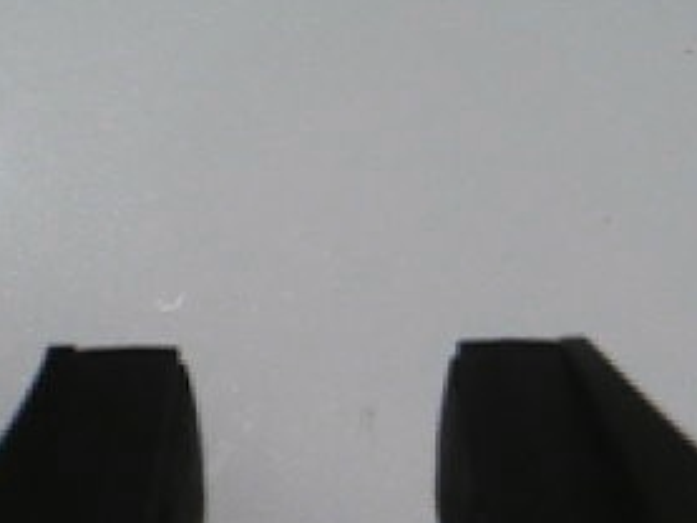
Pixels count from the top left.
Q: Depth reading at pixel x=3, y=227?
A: Measured from the camera, pixel x=3, y=227 is 14.2 inches away.
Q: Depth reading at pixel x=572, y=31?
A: Pixel x=572, y=31 has a depth from the camera of 17.2 inches.
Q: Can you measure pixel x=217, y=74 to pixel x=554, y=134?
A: The distance from pixel x=217, y=74 to pixel x=554, y=134 is 4.5 inches.
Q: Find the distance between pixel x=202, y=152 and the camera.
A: The scene depth at pixel x=202, y=152 is 15.2 inches.
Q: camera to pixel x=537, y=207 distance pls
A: Measured from the camera, pixel x=537, y=207 is 15.7 inches away.
